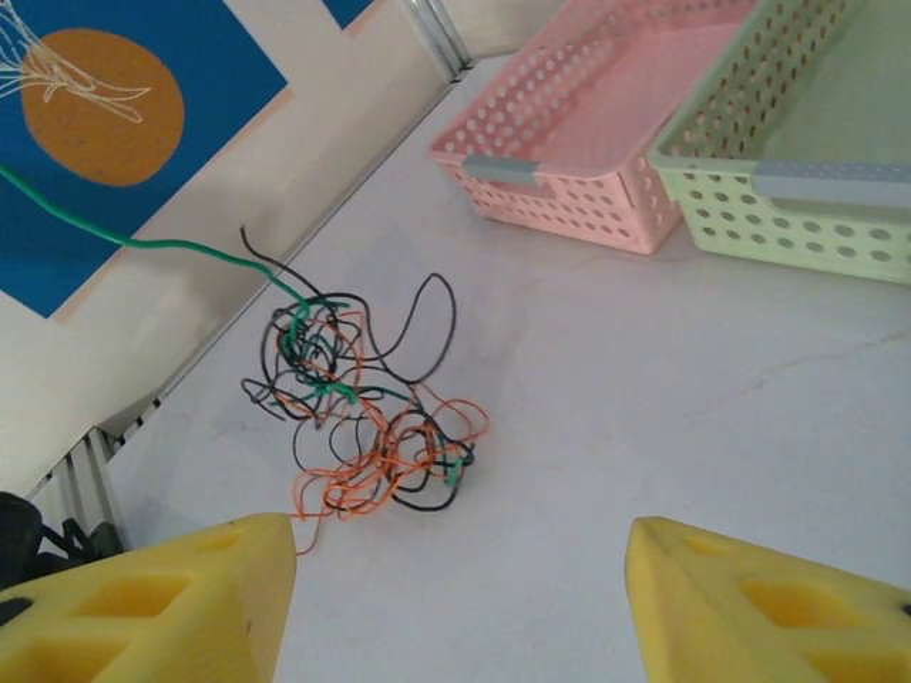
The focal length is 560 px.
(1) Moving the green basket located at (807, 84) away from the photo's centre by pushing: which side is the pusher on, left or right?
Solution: left
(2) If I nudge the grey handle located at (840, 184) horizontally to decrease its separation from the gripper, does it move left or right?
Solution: left
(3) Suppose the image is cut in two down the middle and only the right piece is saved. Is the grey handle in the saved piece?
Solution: yes
